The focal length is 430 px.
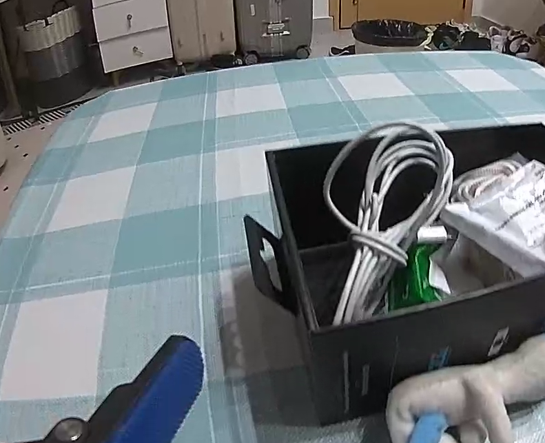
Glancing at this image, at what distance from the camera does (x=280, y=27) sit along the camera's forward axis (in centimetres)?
178.1

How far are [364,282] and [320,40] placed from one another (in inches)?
86.43

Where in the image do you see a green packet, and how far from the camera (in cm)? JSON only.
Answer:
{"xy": [414, 278], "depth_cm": 18.6}

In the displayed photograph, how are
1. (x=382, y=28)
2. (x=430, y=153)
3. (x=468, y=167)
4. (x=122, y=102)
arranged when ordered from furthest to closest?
(x=382, y=28)
(x=122, y=102)
(x=468, y=167)
(x=430, y=153)

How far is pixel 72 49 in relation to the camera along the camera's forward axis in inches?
68.55

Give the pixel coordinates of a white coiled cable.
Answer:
[390, 206]

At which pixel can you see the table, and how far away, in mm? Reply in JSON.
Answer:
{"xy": [142, 185], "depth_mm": 350}

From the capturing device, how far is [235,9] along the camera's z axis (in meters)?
1.756

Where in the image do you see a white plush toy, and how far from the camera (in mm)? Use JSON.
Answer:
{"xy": [455, 394], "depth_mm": 143}

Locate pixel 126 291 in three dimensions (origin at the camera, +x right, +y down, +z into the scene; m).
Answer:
(-0.095, 0.043, 0.257)

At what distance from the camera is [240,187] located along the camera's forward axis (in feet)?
1.089

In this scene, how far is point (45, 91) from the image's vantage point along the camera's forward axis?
1.781 m

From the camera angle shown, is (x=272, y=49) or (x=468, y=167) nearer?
(x=468, y=167)

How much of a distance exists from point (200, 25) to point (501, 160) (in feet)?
5.890

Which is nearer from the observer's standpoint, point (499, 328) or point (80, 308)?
point (499, 328)

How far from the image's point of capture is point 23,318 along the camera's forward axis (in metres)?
0.245

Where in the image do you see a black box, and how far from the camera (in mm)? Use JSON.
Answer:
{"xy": [453, 349], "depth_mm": 151}

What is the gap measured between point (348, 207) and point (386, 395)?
0.382 ft

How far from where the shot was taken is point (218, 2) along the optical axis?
1.694 metres

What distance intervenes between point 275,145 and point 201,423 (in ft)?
0.845

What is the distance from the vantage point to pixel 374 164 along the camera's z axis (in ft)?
0.698

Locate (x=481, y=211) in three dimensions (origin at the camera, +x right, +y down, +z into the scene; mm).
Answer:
(104, -5, 195)
